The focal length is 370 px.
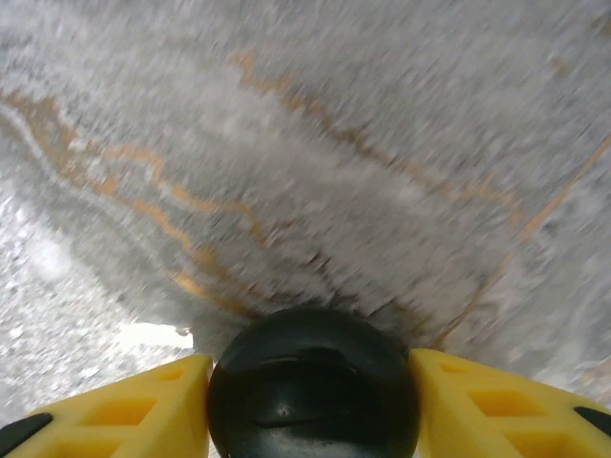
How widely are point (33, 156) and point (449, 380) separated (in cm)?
10.6

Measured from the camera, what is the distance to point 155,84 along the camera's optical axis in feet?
0.264

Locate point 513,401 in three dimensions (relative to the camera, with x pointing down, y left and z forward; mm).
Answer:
(33, -39, 71)

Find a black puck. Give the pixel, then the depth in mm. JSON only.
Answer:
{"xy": [313, 386], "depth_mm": 80}

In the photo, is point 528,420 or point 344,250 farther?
point 344,250

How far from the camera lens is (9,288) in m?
0.100

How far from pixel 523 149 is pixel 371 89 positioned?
0.034 m

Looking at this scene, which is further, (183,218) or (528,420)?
(183,218)

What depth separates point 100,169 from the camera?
8.7 cm

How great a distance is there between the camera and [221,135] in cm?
8.2

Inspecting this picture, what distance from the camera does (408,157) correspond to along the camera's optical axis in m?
0.080

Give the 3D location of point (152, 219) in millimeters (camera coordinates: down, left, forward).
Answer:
(-2, 38, 90)

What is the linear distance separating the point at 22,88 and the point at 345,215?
0.078m

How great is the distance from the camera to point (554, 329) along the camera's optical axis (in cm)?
8.9

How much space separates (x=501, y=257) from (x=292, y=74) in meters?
0.062

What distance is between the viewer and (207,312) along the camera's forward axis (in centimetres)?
9.6

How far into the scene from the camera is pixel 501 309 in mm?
88
